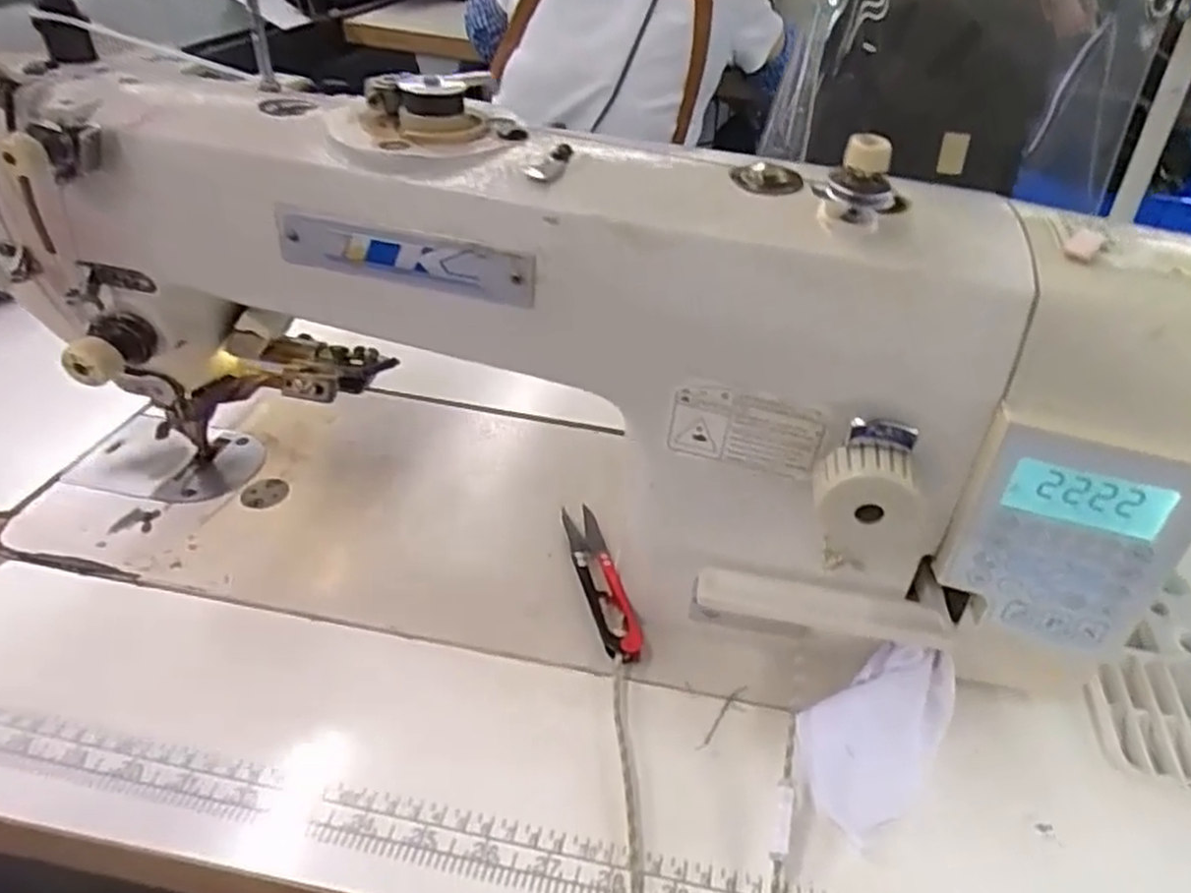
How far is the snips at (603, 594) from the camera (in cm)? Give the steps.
Endpoints: (582, 504), (640, 660)
Physical size ≈ 9.0 cm
Size in the image = √((640 − 582)² + (660 − 504)²) = 166 px
Focal length ≈ 760 px
Depth = focal length × physical size ÷ size in the image = 760 × 9.0 ÷ 166 = 41.2 cm
